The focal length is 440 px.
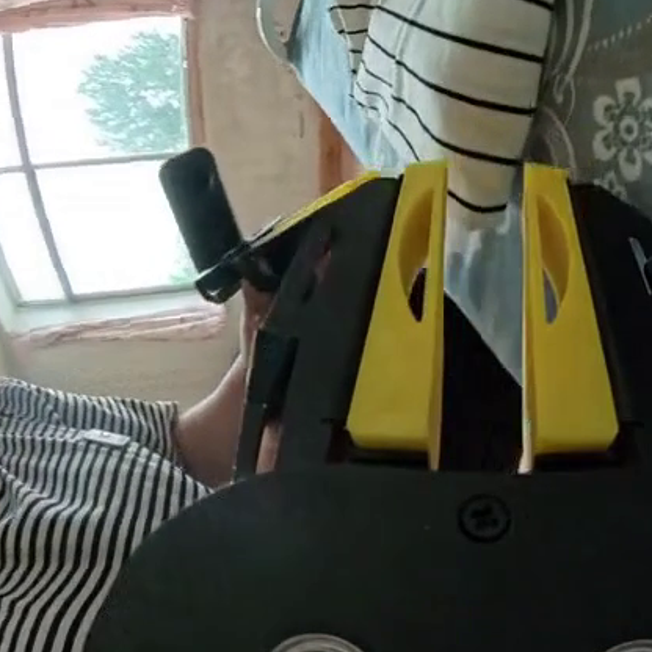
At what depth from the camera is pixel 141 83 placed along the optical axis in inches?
127.21

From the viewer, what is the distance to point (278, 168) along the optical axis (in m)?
3.799

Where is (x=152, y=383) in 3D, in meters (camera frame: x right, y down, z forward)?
(-1.832, 0.665, 4.744)

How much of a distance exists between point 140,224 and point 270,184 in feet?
4.497

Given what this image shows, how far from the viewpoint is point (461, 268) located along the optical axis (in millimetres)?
296

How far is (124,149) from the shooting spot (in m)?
3.641

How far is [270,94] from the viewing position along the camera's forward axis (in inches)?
130.94

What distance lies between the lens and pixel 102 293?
15.037 ft

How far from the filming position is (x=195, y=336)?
14.871 ft

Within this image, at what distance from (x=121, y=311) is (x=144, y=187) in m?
1.304

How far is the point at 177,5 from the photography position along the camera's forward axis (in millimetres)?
2677

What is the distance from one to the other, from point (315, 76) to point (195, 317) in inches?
153.35

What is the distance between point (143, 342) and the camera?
4.483 metres

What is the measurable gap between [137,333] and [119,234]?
0.936m

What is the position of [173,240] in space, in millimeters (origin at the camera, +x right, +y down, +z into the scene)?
(-1495, -723, 4248)

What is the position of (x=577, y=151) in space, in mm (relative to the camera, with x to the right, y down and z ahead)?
(104, -71, 154)
